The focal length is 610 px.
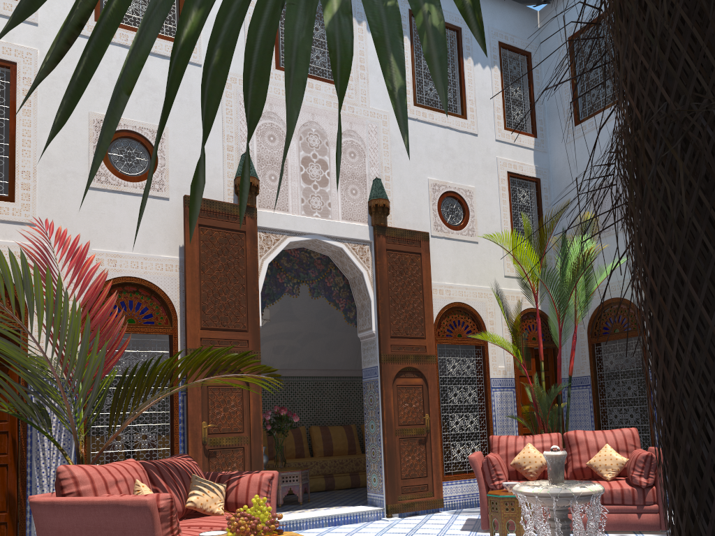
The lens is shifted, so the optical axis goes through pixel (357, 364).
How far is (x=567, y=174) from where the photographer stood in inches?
252

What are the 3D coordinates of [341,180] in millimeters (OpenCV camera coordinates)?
(-135, -1588, 5272)

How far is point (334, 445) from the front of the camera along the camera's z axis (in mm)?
7225

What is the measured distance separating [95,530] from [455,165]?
4738 millimetres

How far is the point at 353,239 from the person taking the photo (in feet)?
17.3

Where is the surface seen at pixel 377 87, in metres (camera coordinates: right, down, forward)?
(0.18, -2.53, 5.57)

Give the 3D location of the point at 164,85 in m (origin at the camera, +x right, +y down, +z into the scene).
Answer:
(-1.45, -2.10, 4.60)

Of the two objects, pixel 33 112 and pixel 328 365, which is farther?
pixel 328 365

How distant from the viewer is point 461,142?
6.00 metres

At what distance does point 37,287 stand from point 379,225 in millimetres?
3187

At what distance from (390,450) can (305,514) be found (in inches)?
34.5

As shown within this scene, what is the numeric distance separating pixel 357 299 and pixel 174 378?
2.27 m

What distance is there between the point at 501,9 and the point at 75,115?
4.60 metres

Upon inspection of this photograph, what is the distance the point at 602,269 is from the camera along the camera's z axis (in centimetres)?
549

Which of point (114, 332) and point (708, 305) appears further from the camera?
point (114, 332)

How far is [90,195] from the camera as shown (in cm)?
426

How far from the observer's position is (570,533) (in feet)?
13.9

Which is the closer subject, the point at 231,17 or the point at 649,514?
the point at 231,17

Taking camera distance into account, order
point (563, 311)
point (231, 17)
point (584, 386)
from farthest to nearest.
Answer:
1. point (584, 386)
2. point (563, 311)
3. point (231, 17)

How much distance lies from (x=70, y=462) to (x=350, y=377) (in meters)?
4.80

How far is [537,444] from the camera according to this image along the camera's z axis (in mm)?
4715

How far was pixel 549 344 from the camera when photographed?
6305 millimetres

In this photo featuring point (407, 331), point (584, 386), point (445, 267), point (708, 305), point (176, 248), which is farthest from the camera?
point (584, 386)
